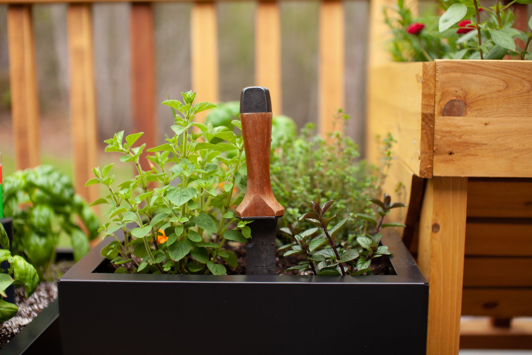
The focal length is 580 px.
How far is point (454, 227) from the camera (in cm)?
70.1
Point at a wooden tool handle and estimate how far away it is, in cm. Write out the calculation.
Pixel: (257, 167)
Edges: (247, 87), (259, 216)
Span in pixels = √((259 - 247)² + (216 - 87)²) = 130 px
Real span ≈ 14.8 cm
Depth = focal length · real span / span in pixels = 580 · 14.8 / 130 = 66.0 cm
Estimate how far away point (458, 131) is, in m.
0.669
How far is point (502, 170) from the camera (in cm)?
67.4
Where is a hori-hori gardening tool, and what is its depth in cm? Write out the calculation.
Pixel: (258, 182)
Edges: (255, 86), (261, 274)
Span in pixels = √((261 - 255)² + (274 - 86)²) = 188 px
Real span ≈ 21.6 cm
Depth = focal length · real span / span in pixels = 580 · 21.6 / 188 = 66.6 cm
